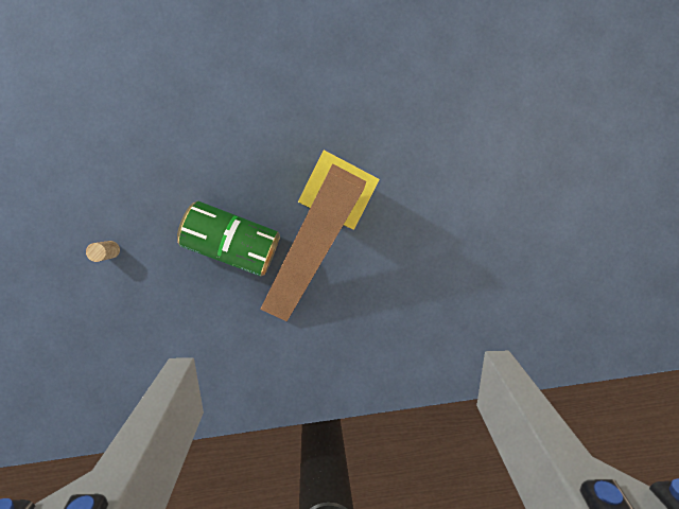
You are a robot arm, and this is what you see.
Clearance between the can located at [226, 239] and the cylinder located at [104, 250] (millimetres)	94 millimeters
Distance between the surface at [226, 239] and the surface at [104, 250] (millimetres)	167 millimeters
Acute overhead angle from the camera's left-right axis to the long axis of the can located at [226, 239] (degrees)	22°
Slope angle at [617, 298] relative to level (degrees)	0°
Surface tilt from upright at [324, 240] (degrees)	56°
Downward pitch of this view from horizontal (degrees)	82°
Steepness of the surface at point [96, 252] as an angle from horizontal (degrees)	0°
